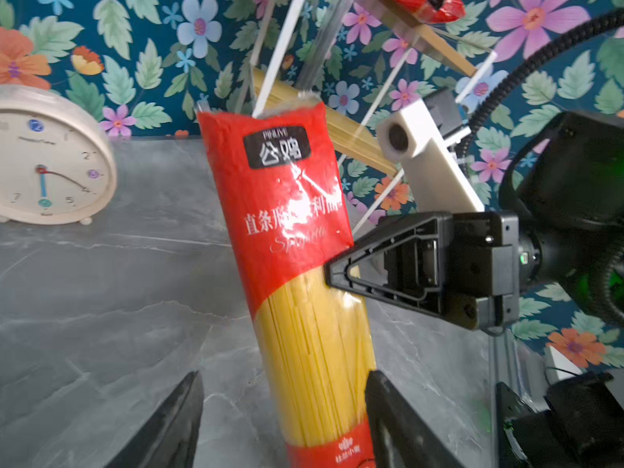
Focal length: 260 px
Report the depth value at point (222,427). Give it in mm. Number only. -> 231
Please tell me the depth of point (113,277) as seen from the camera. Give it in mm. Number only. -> 264
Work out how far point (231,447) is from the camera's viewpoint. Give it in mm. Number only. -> 226
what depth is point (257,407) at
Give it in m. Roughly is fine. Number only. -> 0.26
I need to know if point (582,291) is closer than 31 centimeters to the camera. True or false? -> true
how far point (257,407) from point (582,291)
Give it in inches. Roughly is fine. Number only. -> 11
